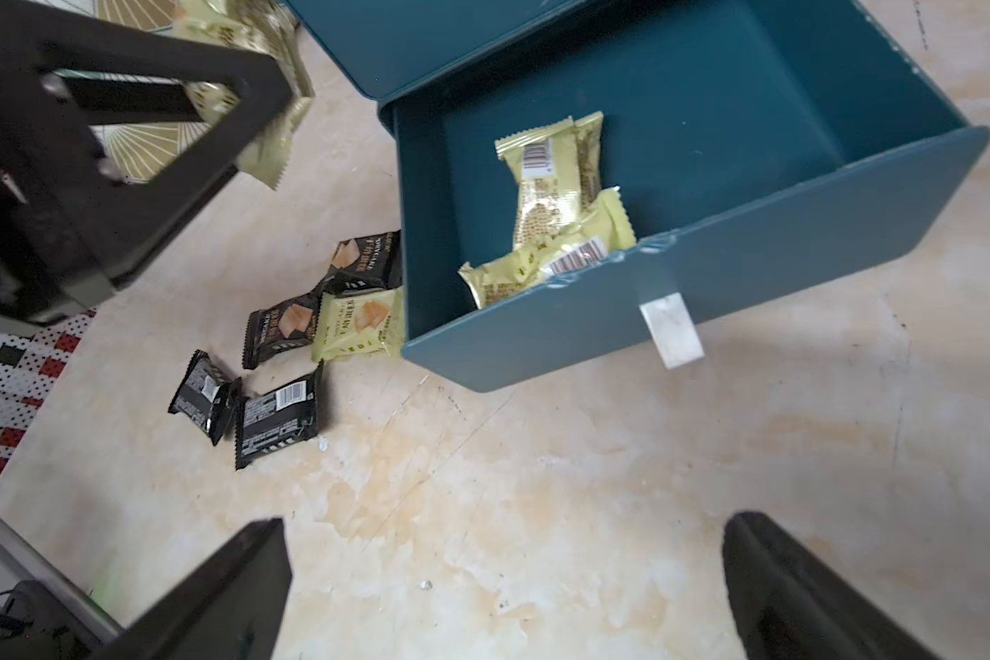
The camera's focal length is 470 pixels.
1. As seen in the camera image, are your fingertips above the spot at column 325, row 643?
yes
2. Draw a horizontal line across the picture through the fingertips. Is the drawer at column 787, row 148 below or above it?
above
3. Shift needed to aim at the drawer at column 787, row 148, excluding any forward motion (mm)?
right 129, up 45
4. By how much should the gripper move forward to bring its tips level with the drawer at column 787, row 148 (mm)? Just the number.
156
